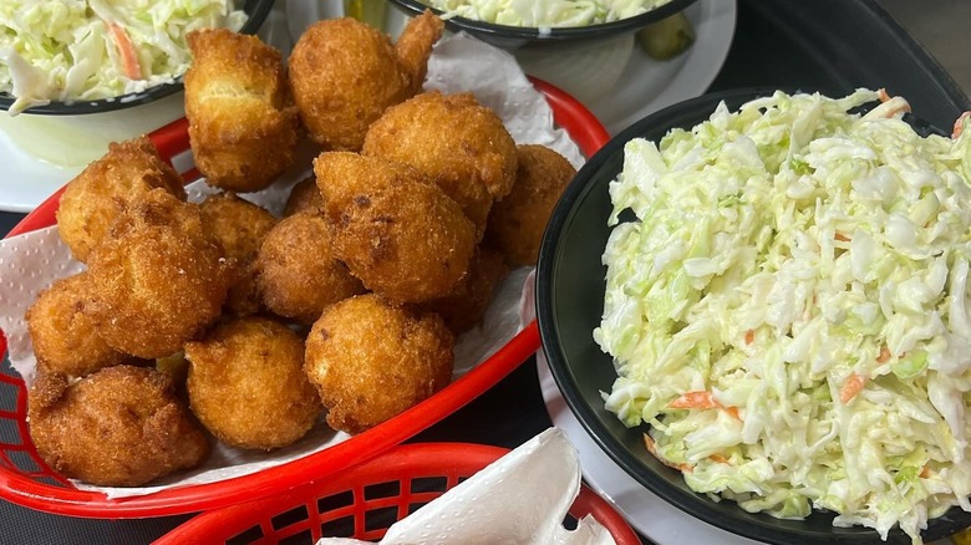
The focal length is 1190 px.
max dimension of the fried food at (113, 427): 5.2 cm
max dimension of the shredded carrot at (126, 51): 2.1 cm
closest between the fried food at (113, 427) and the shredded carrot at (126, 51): the fried food
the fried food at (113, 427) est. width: 3.4 cm
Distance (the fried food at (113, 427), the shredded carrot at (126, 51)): 13.5 cm
